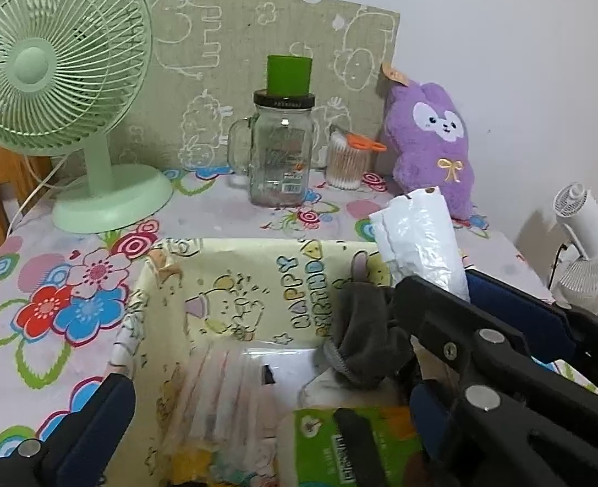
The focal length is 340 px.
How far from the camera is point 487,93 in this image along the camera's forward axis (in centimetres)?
52.0

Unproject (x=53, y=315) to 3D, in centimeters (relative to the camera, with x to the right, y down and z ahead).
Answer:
(-22.2, 6.0, 24.2)

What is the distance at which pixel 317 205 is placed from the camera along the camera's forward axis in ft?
1.467

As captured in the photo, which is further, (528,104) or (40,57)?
(528,104)

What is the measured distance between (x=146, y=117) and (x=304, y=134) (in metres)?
0.262

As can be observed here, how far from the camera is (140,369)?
0.126 meters

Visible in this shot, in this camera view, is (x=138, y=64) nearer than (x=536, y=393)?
No

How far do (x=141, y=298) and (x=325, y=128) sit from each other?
1.492 ft

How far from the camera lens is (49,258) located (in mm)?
304

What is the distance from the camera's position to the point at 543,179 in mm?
645

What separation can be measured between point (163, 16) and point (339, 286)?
45.7 centimetres

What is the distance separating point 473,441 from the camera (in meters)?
0.045

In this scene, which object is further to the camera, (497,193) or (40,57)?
(497,193)

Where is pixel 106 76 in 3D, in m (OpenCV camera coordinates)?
(-0.167, -0.157, 0.242)

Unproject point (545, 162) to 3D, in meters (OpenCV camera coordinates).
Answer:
(0.574, -0.205, 0.618)

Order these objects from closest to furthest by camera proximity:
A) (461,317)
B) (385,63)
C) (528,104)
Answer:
(461,317) → (385,63) → (528,104)

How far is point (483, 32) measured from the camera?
0.451 meters

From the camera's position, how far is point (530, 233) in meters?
0.732

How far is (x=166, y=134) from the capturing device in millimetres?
487

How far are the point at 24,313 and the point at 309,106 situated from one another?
0.375 meters

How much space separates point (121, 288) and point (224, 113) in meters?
0.323

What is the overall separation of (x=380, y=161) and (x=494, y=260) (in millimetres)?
255

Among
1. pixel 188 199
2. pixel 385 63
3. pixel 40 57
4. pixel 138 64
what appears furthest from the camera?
pixel 385 63
